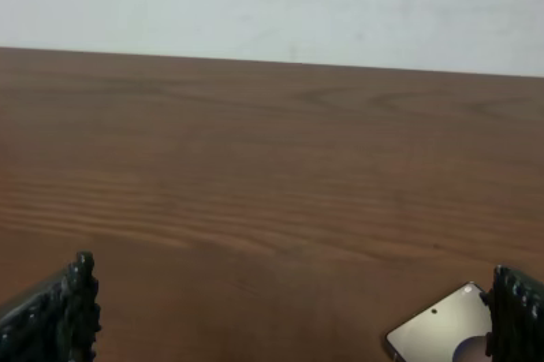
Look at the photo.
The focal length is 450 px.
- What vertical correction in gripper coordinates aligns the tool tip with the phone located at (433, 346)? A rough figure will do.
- Move the gripper 15 cm down.
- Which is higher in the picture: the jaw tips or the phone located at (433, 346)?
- In the picture, the jaw tips appear higher than the phone located at (433, 346).
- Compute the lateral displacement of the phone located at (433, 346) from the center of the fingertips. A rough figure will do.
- About 8 cm to the right, I think.
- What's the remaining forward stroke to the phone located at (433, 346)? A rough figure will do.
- 10 cm.
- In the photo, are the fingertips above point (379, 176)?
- No.
